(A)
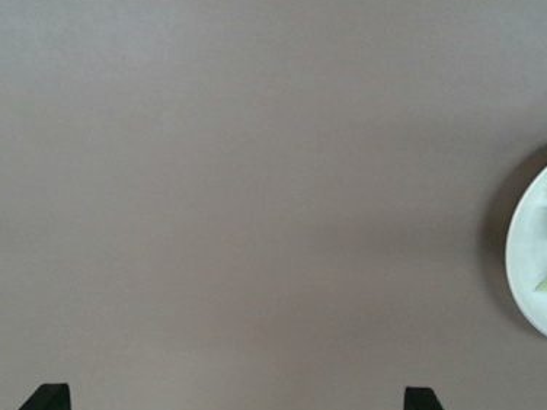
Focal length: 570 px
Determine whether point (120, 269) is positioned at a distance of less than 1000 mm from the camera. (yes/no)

yes

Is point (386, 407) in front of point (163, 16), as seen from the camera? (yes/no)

no

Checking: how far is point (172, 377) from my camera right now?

603 mm

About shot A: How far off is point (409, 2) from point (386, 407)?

418 mm

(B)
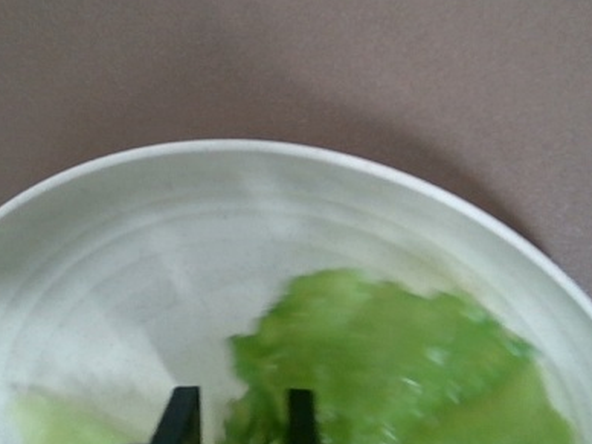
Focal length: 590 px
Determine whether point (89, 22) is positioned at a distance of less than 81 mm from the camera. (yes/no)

no

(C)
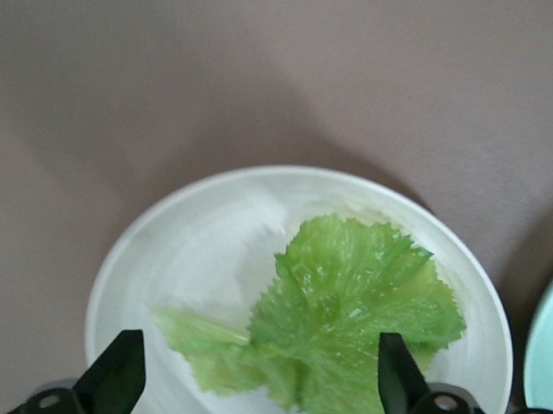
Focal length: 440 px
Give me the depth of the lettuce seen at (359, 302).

211 mm

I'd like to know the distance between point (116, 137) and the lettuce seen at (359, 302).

153 mm

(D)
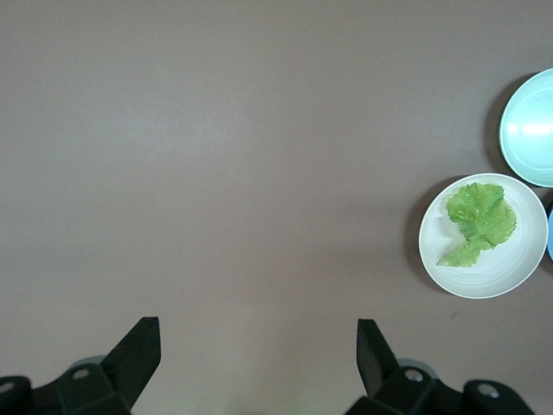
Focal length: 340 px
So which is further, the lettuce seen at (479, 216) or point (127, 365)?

the lettuce seen at (479, 216)

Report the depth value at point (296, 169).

593 mm

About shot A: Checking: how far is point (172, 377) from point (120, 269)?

131 mm

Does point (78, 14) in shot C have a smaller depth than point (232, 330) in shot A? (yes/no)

yes

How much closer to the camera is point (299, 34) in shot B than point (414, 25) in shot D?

403 mm

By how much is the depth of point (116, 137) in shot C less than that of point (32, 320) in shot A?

351 mm

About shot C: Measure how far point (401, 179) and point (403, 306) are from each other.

64 mm

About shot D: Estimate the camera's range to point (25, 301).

631 mm

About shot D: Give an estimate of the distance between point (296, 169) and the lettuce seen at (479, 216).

330 mm

